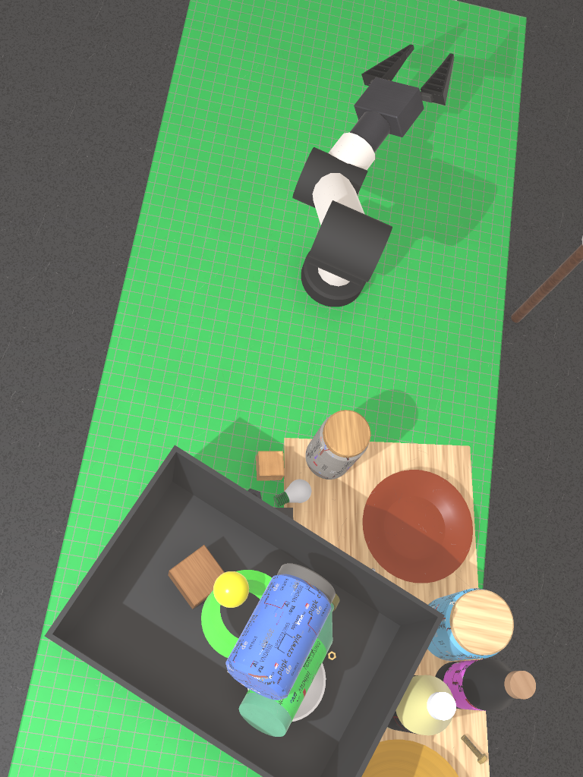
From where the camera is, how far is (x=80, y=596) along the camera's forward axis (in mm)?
1034

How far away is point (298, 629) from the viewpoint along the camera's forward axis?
40.03 inches

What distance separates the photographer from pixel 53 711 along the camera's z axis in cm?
112.8

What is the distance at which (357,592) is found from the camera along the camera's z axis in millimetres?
1190

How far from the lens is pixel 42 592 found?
2.062m

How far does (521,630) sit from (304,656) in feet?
4.378

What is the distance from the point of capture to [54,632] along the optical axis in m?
1.002

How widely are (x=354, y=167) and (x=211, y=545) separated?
54.5 cm

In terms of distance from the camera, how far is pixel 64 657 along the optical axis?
114.9cm

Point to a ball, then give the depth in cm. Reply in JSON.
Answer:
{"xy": [231, 589], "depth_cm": 105.8}

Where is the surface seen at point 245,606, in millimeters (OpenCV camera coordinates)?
(-61, 291, 1200)

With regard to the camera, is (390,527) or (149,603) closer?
(149,603)

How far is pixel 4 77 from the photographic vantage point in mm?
2463

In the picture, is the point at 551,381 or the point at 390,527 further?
the point at 551,381

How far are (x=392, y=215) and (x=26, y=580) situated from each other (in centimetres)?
122.7

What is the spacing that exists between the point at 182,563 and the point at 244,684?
0.183 metres

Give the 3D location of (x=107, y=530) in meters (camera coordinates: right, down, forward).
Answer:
(-0.247, 0.191, 1.206)

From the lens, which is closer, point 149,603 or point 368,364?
point 149,603

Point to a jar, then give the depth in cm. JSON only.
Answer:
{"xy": [471, 625], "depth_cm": 110.1}
